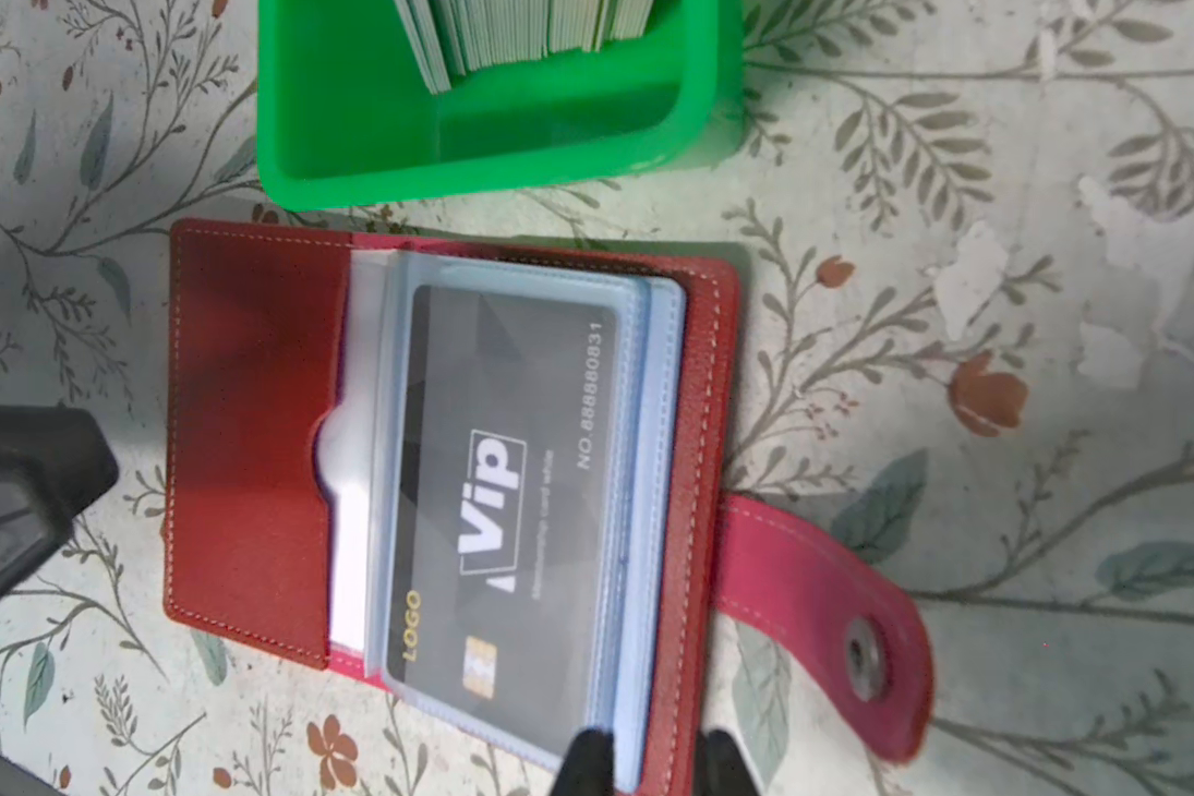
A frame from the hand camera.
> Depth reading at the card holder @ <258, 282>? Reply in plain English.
I'd say 7.3 inches.
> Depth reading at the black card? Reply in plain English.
I'd say 6.0 inches.
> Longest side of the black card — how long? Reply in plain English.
About 3.4 inches, I think.
